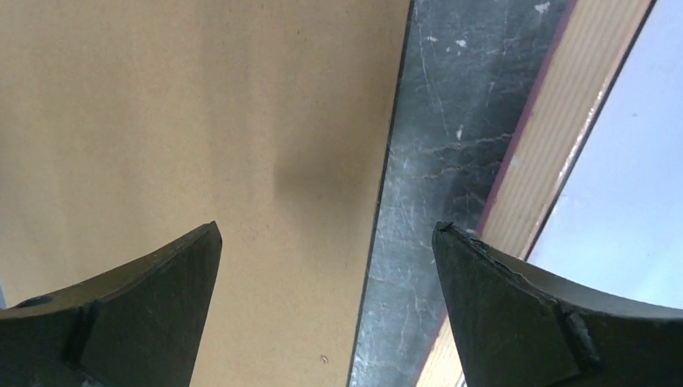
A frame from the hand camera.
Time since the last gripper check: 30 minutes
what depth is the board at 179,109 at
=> 18.7 cm
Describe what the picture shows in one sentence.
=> Two dark gripper fingers reach in over a flat brown panel, with a dark, pale-veined surface beside it and a striped, light-brown edge next to a pale bluish-white surface on the right.
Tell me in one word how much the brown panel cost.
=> Unknown
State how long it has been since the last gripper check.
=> 30 minutes
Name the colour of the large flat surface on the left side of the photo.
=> It is brown.
